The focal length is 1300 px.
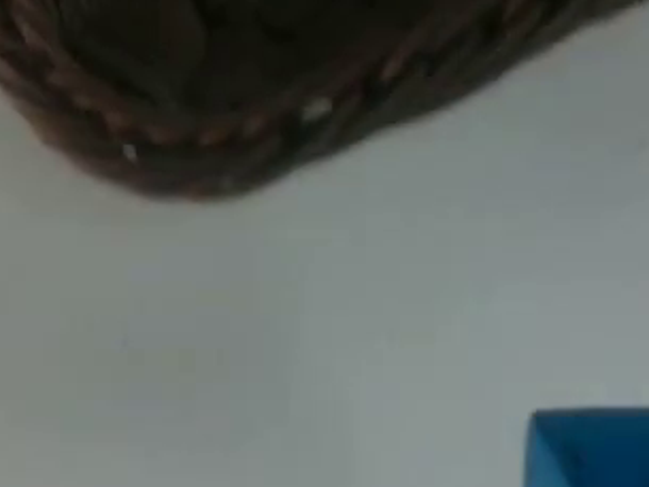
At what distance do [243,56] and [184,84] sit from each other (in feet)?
0.109

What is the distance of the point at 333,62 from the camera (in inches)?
9.33

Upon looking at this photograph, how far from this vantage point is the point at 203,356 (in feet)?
0.956

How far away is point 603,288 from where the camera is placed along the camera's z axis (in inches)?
11.60

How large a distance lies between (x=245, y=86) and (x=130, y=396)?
0.080 meters

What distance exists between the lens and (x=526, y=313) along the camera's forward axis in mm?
294

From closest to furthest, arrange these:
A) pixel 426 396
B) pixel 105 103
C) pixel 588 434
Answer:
pixel 588 434 → pixel 105 103 → pixel 426 396

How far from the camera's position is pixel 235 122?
0.234 metres

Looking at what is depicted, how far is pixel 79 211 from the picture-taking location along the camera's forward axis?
29.5 centimetres

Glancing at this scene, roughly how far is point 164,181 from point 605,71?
0.379ft

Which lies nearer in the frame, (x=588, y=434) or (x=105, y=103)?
(x=588, y=434)

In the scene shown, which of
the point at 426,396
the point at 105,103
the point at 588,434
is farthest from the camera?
the point at 426,396

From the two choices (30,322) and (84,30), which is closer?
(84,30)

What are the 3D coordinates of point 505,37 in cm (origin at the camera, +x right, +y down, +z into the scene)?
(3.2, -3.6, 23.9)

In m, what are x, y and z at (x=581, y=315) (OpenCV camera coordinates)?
(0.058, 0.016, 0.294)

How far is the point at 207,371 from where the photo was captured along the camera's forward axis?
291 mm

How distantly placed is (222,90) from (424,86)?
4.0 cm

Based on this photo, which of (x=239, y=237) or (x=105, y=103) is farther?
(x=239, y=237)

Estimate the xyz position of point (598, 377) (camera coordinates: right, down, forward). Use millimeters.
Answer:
(62, 30, 292)

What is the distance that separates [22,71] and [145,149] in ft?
0.083

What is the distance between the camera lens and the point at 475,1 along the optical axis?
23.7 centimetres

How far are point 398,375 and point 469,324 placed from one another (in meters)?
0.020

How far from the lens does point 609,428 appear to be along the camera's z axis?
115 mm
